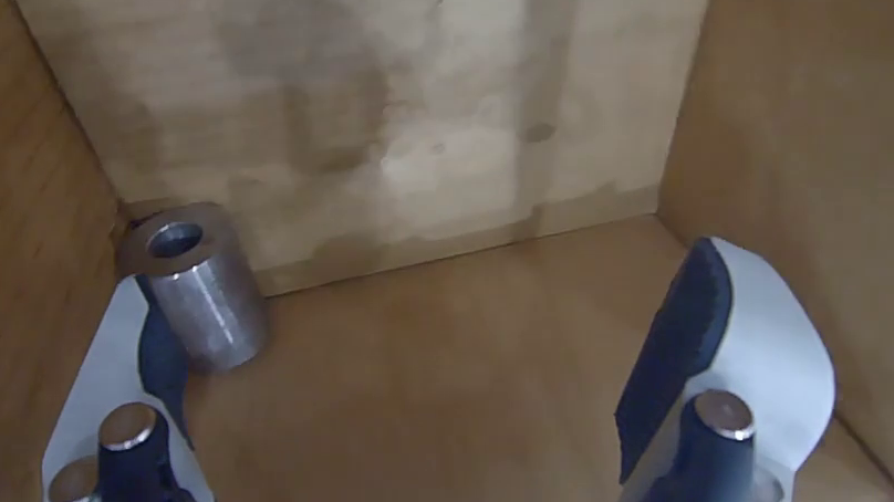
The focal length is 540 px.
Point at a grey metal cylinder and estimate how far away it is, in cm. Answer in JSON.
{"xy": [190, 258], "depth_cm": 17.7}
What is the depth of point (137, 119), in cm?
17.7
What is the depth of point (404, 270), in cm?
24.1
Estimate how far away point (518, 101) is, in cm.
20.4
